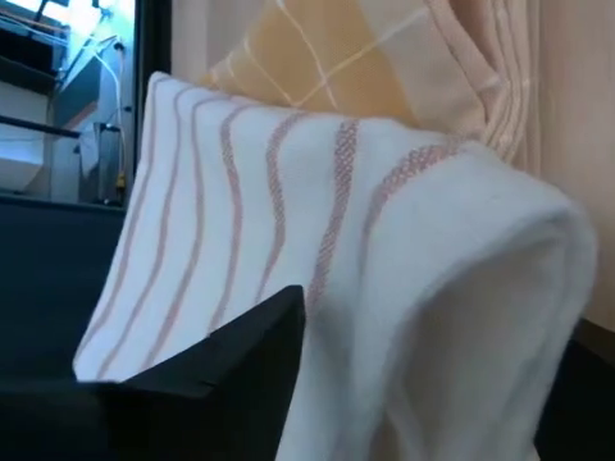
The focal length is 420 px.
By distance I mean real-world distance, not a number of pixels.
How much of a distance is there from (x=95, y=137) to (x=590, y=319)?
3405 mm

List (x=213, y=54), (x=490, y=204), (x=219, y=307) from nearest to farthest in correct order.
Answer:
(x=490, y=204) → (x=219, y=307) → (x=213, y=54)

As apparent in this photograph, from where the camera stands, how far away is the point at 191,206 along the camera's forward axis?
0.20 m

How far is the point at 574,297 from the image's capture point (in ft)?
0.23

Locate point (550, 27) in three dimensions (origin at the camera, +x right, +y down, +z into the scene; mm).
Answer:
(64, -53, 103)

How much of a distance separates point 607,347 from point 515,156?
0.06 meters

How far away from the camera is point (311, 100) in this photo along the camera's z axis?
15.9 centimetres

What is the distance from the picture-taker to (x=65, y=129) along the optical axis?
142.87 inches

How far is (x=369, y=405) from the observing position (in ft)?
0.29

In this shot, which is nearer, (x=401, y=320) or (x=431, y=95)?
(x=401, y=320)

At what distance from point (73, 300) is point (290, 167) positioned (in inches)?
47.28

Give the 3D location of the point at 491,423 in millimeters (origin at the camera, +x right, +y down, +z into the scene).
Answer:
(37, 39, 80)

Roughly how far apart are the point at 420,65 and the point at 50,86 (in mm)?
4485

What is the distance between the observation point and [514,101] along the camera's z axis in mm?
105

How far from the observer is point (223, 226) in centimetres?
17.4

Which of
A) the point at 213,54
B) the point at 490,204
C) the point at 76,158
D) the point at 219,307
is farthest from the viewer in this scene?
the point at 76,158

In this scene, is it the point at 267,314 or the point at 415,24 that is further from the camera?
the point at 415,24

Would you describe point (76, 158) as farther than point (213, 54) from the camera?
Yes

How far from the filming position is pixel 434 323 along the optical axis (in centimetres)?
8.3

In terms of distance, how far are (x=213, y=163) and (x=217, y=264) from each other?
0.04 m

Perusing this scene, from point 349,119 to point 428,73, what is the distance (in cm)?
2.8

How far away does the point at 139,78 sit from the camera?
0.30 metres

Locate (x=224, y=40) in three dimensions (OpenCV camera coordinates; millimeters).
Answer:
(-46, -107, 238)
